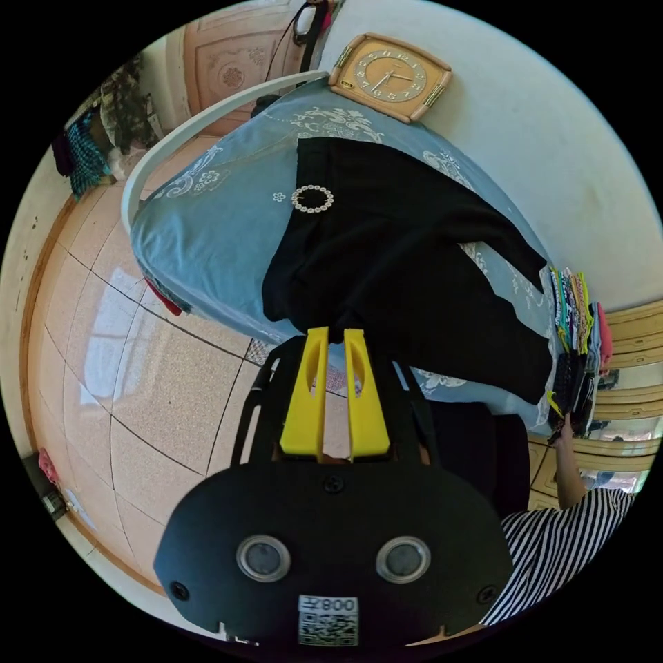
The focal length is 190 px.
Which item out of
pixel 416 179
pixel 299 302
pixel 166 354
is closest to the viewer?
pixel 299 302

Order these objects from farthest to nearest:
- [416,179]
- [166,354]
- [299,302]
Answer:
[166,354]
[416,179]
[299,302]

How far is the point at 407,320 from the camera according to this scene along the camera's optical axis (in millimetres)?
376

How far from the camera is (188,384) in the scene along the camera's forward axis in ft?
2.77

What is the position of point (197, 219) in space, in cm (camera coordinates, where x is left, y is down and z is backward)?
(26.3, -22.2, -27.4)

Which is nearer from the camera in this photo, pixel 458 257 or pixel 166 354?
pixel 458 257

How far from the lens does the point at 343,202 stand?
359 millimetres

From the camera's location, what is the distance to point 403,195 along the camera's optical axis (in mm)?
409

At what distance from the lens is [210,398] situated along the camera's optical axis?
2.834 ft

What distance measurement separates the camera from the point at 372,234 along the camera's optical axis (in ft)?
1.21

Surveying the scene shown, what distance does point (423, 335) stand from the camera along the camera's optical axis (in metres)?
0.39

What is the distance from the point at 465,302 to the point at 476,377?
19.6cm

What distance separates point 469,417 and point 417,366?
0.28 meters

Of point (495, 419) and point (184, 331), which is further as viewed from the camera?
point (184, 331)

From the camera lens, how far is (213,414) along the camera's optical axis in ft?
2.82

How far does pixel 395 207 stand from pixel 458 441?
628mm

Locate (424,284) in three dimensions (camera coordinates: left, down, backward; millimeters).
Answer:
(-198, -114, -396)

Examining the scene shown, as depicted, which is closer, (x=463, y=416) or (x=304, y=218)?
(x=304, y=218)

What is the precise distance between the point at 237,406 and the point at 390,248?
969 millimetres

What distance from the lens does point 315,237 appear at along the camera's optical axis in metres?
0.34

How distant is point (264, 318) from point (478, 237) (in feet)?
2.21

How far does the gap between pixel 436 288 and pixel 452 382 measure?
0.23 meters

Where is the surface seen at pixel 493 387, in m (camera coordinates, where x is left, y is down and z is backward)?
(-0.462, 0.147, -0.442)
